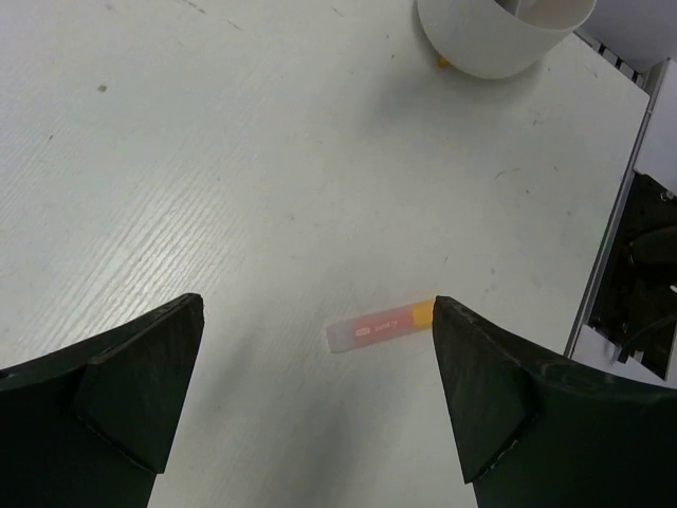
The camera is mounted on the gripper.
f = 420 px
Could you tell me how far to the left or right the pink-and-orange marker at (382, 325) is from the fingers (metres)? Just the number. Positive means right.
+0.048

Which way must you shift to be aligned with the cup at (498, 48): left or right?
right

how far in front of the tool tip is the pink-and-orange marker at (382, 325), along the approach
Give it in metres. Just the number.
0.096

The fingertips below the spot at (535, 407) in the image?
no

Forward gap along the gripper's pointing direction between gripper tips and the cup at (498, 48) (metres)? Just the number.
0.304

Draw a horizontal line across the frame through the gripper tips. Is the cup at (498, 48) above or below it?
above

